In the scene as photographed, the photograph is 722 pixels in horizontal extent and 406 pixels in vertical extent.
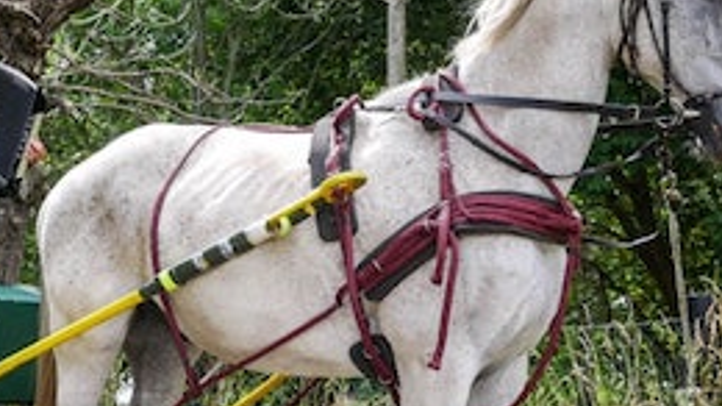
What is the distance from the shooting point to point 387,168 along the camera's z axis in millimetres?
4628

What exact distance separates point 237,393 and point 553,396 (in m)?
2.11

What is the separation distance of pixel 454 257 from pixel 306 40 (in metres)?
14.6

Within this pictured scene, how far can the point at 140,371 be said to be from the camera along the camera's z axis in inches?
218

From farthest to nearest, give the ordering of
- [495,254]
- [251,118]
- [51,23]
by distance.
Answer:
[251,118] > [51,23] > [495,254]

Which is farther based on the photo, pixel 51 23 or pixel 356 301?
pixel 51 23

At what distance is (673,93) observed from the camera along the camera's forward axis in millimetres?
4478

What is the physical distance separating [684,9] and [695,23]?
0.06 metres

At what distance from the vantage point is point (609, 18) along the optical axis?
459cm

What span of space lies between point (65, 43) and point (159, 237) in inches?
320

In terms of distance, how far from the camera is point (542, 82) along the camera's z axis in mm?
4608

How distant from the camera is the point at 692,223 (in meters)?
16.5

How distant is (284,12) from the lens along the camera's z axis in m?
18.0

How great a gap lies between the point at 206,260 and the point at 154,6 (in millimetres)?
12245

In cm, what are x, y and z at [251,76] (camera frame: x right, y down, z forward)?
(-148, -169, 1852)

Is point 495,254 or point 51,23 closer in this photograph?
point 495,254

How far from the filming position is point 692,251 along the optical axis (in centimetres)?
1754

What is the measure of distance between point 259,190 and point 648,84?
1.35m

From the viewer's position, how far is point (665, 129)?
14.7 feet

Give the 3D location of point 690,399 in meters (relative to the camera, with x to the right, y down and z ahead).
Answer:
(1.45, 0.88, 6.35)

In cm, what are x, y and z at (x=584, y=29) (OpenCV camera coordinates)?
(71, -55, 459)

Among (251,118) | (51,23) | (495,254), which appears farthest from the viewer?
(251,118)

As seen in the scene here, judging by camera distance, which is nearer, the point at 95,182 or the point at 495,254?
the point at 495,254
